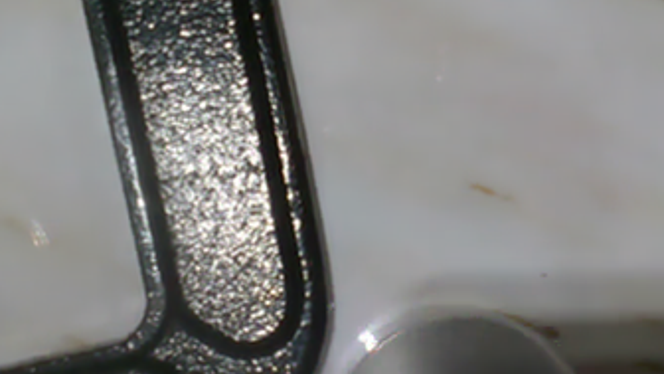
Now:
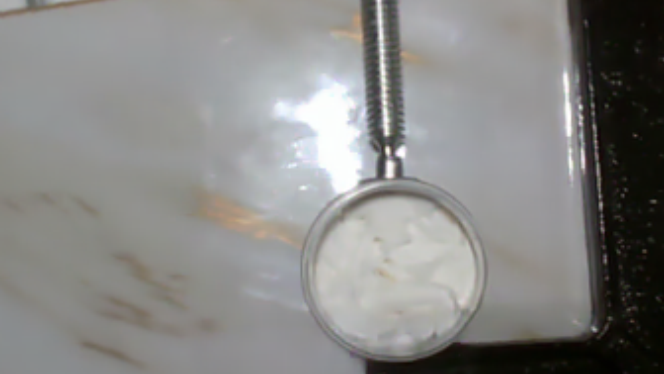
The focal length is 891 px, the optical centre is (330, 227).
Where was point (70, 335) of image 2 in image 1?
out of view
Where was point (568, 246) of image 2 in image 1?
[113, 197]
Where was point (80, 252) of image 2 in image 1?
out of view
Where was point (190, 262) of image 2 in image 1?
out of view
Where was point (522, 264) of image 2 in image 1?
[48, 234]
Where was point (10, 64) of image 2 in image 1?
out of view
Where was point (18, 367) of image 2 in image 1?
out of view
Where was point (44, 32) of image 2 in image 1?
out of view
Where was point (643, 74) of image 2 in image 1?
out of view
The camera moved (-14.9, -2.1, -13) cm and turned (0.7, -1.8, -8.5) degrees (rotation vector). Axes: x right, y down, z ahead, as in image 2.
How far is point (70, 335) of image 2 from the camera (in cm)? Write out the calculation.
Same point in image 1: out of view, so can't triangulate
Depth ≈ 38.2 cm
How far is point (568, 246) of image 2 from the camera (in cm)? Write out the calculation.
Same point in image 1: (113, 197)
Lens distortion: small
Without the rotation = (113, 197) rotated by (-0.7, 1.8, 8.5) degrees = (148, 179)
Shift in x = 148 − 568 = -420 px
Pixels from centre = 148 − 330 = -182 px
Depth = (focal length × move right − pixels from centre × move ahead) ÷ shift = (891 × (-14.9) − (-182) × (-13)) ÷ (-420) = (-13275.9 − 2366) ÷ (-420) = -15641.9 ÷ (-420) = 37.2 cm
